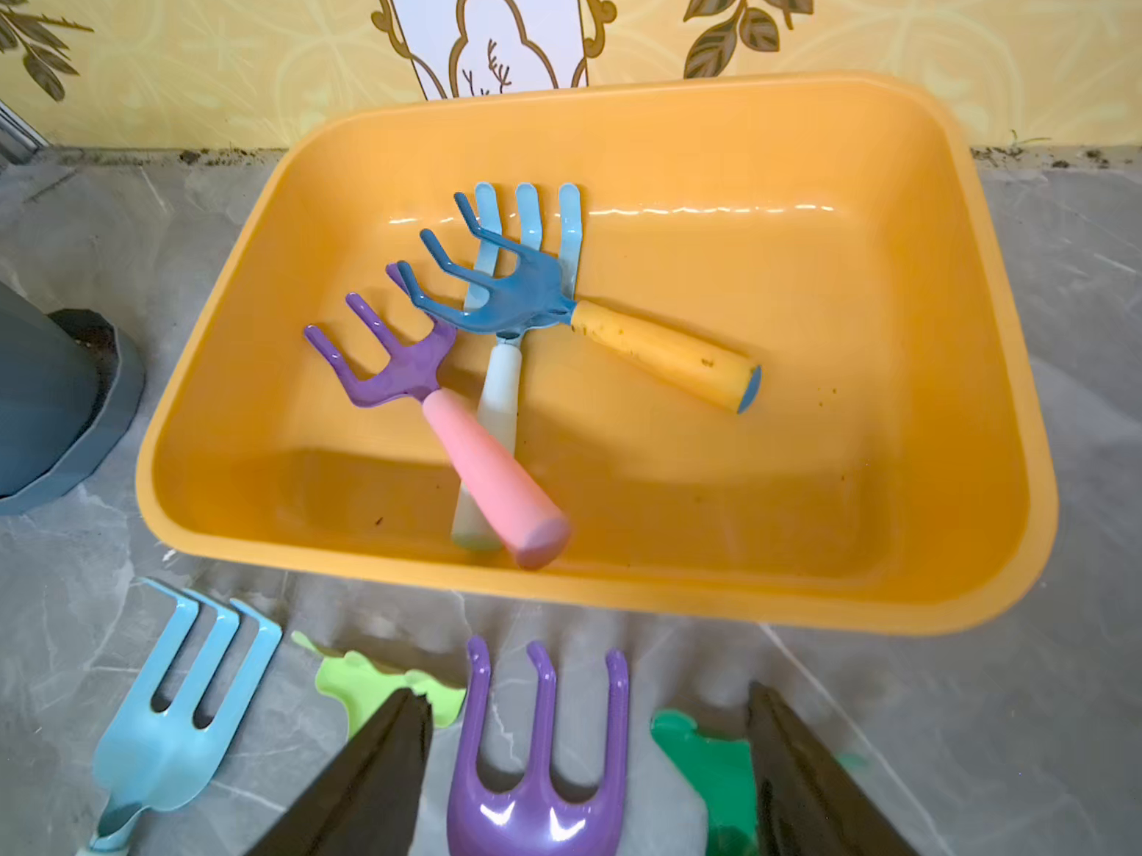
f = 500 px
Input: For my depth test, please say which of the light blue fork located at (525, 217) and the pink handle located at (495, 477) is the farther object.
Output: light blue fork
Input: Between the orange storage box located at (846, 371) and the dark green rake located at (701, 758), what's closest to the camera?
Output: dark green rake
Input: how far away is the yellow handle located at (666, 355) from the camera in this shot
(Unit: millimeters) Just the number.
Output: 256
